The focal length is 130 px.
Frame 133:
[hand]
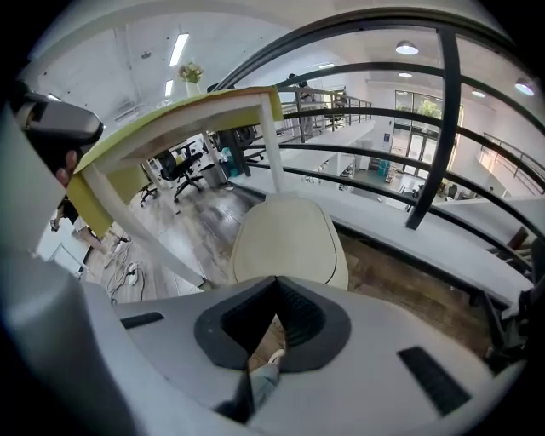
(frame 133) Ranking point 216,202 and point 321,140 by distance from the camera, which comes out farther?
Between point 321,140 and point 216,202, the one that lies farther from the camera is point 321,140.
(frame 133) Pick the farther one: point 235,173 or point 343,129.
Between point 235,173 and point 343,129, the more distant from the lens is point 343,129.
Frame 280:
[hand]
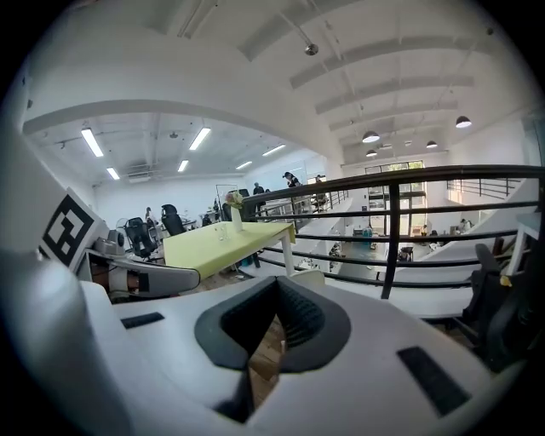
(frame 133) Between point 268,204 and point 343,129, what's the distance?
The distance from point 268,204 to point 343,129 is 12.3 feet.
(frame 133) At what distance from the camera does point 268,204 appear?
Relative to the camera, point 268,204 sits at a depth of 1.2 feet.
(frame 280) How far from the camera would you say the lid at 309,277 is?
The lid at 309,277 has a depth from the camera of 1.8 feet.
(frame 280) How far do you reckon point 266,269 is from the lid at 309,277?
A straight line from point 266,269 to the lid at 309,277 would be 3.6 feet long.
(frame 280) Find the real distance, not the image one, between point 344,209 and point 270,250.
From point 344,209 to point 270,250 it is 14.5 feet.
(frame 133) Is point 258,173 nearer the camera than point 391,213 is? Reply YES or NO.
NO
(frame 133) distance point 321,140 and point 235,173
Measured in 3D, the distance from point 321,140 to point 235,173 is 6.2 feet.
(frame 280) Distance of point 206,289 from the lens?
Point 206,289 lies at roughly 4.5 feet from the camera.
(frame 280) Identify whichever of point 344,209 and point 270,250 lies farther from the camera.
Of the two, point 344,209 and point 270,250, the farther is point 344,209.
